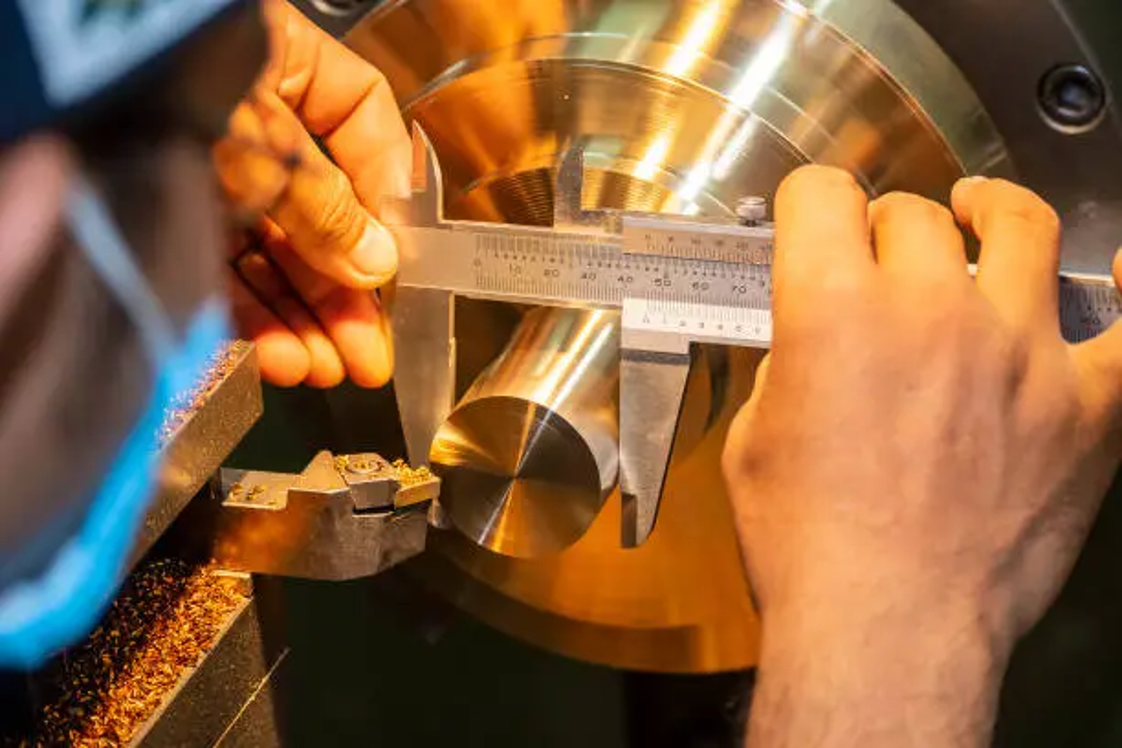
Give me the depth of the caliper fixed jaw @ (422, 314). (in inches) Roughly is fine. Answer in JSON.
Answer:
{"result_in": 19}
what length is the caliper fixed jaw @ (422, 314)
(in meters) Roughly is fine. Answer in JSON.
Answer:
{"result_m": 0.09}
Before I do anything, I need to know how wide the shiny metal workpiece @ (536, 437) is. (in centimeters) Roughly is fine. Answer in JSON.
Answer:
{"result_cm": 5}
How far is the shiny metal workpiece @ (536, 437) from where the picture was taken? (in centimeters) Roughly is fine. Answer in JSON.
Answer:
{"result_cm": 46}
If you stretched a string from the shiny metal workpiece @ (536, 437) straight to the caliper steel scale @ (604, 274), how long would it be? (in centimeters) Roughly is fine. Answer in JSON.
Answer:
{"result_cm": 5}
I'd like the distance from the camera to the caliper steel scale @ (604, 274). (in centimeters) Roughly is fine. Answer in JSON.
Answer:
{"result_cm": 46}
